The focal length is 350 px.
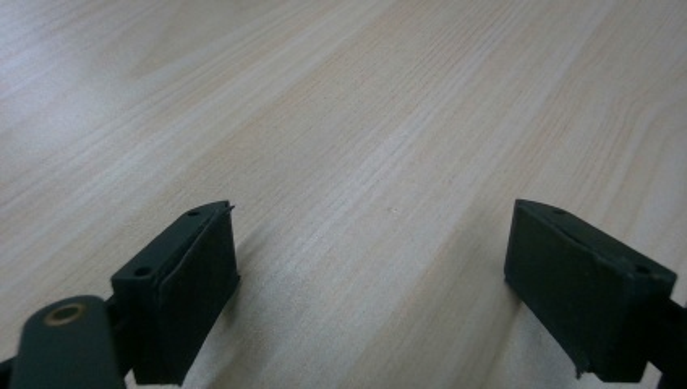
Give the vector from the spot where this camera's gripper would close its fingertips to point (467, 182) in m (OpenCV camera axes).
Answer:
(0.032, -0.012, 0.004)

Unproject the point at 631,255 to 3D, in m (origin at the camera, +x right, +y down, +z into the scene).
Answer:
(0.052, 0.011, 0.063)

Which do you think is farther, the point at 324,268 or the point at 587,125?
the point at 587,125

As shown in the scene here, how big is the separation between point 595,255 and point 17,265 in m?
0.147

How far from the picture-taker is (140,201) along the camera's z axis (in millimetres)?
113

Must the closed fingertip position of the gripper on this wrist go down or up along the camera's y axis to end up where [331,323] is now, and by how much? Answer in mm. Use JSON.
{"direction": "down", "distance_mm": 27}

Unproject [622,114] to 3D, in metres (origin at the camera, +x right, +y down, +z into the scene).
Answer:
(0.106, -0.031, 0.133)

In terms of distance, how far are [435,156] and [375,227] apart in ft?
0.114

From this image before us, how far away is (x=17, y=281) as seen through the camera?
0.328 ft

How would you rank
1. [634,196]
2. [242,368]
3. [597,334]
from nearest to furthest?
[597,334]
[242,368]
[634,196]

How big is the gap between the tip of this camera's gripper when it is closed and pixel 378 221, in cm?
0.4

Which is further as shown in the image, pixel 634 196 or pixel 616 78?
pixel 616 78

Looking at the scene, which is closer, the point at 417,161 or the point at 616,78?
the point at 417,161

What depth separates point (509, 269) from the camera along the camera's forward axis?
0.099 m

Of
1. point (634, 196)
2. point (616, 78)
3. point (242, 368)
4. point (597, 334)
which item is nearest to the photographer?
point (597, 334)

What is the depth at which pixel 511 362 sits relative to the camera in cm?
9.1

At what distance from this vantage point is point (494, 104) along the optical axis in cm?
13.4

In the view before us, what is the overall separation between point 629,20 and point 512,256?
14.8 cm

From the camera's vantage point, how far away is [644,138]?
127 millimetres

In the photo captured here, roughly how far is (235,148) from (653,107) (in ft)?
0.520

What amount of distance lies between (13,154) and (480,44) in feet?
0.602

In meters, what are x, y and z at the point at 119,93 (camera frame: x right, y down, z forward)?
(-0.088, -0.040, 0.136)

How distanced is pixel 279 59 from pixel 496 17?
0.333 feet

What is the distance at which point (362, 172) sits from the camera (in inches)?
4.69

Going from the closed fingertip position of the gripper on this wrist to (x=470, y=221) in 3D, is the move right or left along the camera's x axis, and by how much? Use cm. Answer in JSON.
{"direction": "right", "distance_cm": 3.0}

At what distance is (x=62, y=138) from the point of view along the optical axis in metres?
0.125

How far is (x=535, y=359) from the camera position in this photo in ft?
0.300
